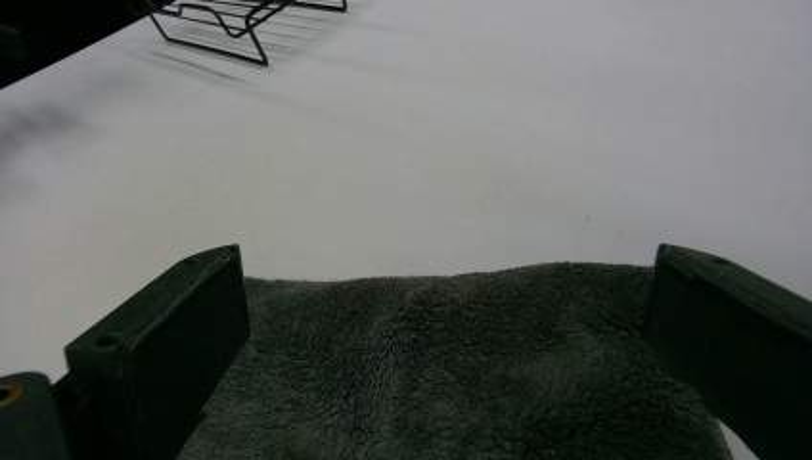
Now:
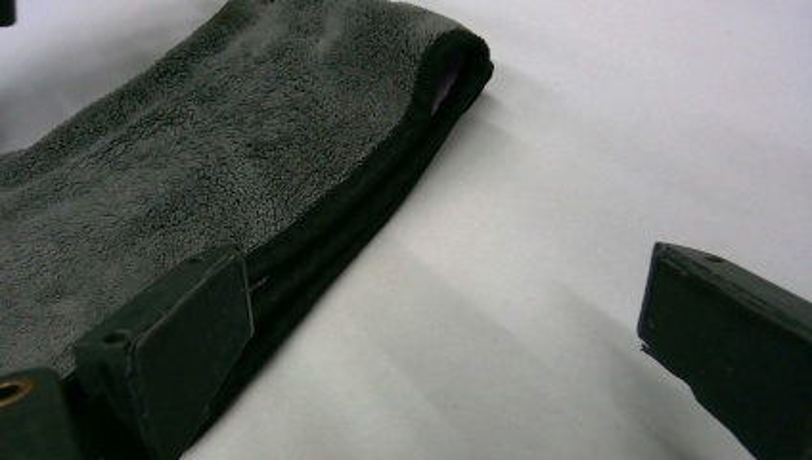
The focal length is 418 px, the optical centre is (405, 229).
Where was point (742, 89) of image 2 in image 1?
[440, 135]
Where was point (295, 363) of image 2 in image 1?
hidden
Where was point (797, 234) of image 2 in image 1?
[445, 208]
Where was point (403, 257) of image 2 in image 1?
hidden
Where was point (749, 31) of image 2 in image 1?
[452, 104]
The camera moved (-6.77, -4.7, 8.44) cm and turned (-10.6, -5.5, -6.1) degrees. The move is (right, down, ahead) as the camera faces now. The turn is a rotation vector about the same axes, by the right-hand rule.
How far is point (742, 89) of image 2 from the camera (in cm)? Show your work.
Match in image 1: (440, 135)
Lens distortion: small
With the camera's turn undone = (440, 135) rotated by (10.6, 5.5, 6.1) degrees = (499, 54)
Disparity in x = 499 - 742 = -243 px
Pixels from centre = 499 - 405 = 94 px
Depth = (focal length * move right - pixels from centre * move ahead) / disparity = (418 * (-6.77) - 94 * 8.44) / (-243) = (-2829.86 - 793.36) / (-243) = -3623.22 / (-243) = 14.9 cm
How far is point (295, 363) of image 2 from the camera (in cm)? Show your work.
Match in image 1: hidden, so can't triangulate
Depth: about 13.1 cm
